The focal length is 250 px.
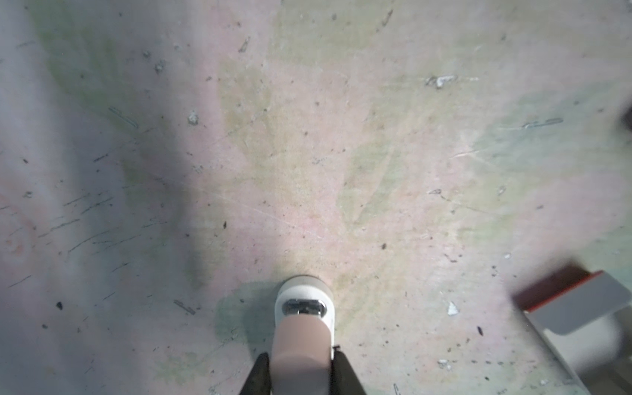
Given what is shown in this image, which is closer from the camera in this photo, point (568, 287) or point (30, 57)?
point (30, 57)

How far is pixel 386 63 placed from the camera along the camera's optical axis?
92 millimetres

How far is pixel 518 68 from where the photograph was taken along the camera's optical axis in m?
0.092

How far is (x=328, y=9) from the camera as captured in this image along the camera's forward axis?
0.088 meters

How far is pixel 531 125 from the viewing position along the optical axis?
9.7 cm

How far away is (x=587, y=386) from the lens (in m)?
0.120

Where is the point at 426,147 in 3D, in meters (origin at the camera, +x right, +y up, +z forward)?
(0.041, 0.017, 0.099)

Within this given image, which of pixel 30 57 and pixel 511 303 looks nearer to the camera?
pixel 30 57

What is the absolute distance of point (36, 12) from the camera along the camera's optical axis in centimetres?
8.9

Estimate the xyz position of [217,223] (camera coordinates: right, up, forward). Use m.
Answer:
(-0.044, -0.011, 0.109)

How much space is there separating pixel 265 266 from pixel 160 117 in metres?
0.072

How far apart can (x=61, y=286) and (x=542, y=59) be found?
0.739ft

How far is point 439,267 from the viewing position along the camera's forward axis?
0.112 m

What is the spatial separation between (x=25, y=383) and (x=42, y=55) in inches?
7.42

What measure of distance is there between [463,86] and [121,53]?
4.83 inches

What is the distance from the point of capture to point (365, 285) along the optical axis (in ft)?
0.379

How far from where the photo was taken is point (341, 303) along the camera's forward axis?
11.9 centimetres

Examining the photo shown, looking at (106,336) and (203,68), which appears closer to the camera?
(203,68)

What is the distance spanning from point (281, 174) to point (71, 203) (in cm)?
9.8

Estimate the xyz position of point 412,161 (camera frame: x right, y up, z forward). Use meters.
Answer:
(0.037, 0.012, 0.101)

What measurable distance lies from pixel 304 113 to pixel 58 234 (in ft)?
0.420
